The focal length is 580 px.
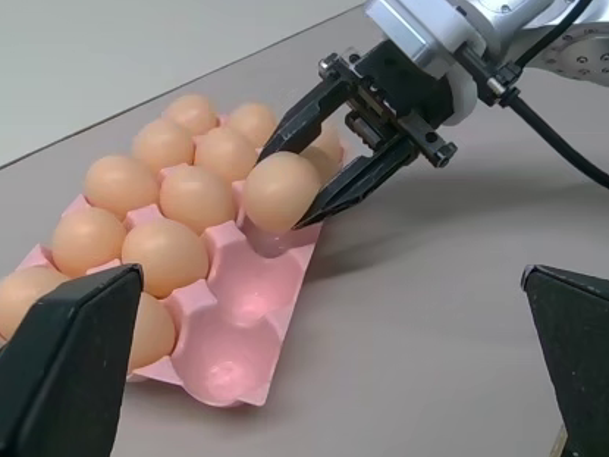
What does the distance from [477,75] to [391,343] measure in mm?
135

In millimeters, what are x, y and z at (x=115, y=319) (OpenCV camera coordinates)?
(-29, 14, 88)

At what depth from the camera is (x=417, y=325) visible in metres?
0.30

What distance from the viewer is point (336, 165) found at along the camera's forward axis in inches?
14.47

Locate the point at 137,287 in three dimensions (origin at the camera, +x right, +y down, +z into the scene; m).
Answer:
(-0.030, 0.011, 0.102)

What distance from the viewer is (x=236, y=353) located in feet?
0.84

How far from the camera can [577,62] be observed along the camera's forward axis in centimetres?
33.7

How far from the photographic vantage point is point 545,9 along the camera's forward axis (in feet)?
1.02

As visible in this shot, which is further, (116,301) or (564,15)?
(564,15)

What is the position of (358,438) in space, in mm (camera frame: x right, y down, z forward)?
(23, 89, 243)

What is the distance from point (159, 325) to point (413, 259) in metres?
0.16

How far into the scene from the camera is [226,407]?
234 millimetres

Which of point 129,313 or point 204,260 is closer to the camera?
point 129,313

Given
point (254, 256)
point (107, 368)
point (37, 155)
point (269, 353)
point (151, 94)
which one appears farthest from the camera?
point (151, 94)

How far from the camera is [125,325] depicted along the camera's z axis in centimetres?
9.4

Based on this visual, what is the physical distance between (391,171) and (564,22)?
115 millimetres

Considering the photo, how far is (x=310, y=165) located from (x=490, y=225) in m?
0.14

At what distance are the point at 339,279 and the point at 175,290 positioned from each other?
0.10m

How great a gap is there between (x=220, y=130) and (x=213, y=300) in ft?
0.43

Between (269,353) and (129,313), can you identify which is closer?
(129,313)

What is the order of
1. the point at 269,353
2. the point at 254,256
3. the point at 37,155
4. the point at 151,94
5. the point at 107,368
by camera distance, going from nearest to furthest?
1. the point at 107,368
2. the point at 269,353
3. the point at 254,256
4. the point at 37,155
5. the point at 151,94

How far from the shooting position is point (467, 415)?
0.26 metres

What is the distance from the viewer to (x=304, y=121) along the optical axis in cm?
31.8
